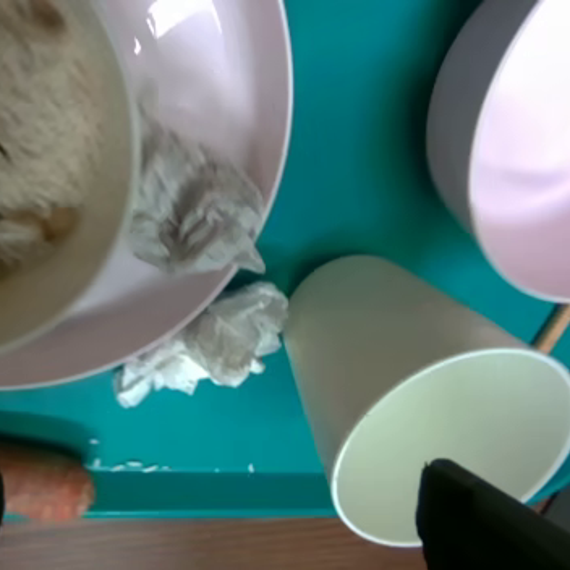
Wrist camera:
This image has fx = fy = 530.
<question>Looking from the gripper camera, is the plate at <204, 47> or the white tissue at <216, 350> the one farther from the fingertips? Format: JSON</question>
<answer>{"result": "plate"}</answer>
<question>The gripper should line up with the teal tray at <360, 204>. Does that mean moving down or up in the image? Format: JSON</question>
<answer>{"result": "up"}</answer>
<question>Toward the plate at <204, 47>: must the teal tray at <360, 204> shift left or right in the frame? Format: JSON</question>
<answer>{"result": "left"}</answer>
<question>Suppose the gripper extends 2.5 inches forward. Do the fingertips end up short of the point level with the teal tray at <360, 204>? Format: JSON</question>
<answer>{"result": true}</answer>
